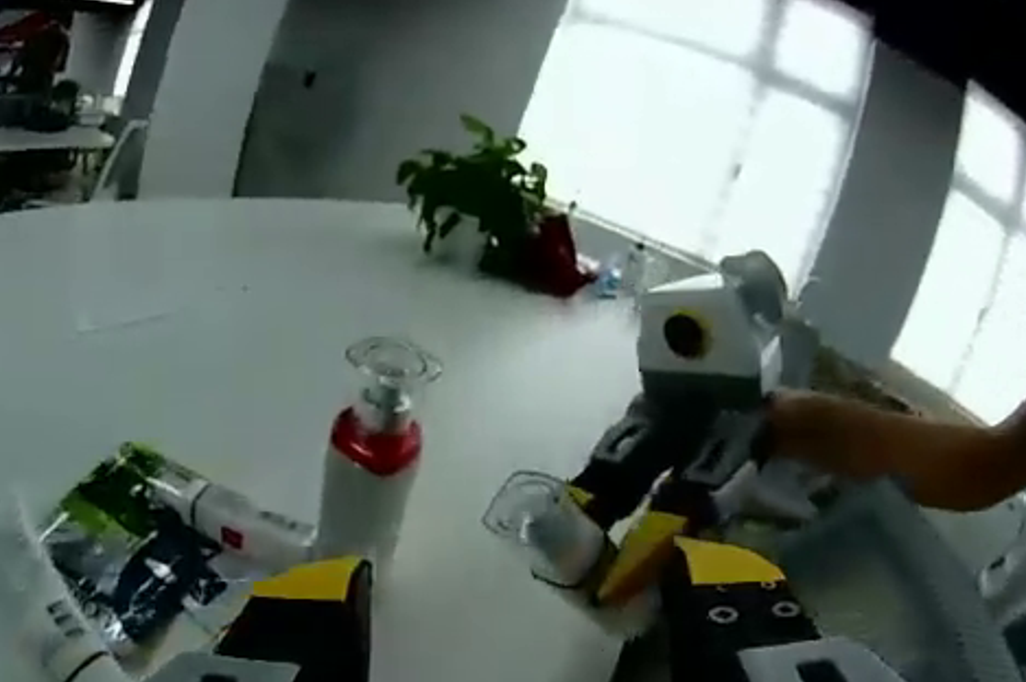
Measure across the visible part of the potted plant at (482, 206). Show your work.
Actual size ~ 31.5 cm
Opposite edges: (438, 149), (517, 251)
Size in the image = sqrt((517 - 438)**2 + (251 - 149)**2) = 129 px
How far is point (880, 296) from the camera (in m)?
1.870
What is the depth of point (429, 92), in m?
2.587
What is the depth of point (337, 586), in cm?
8.9
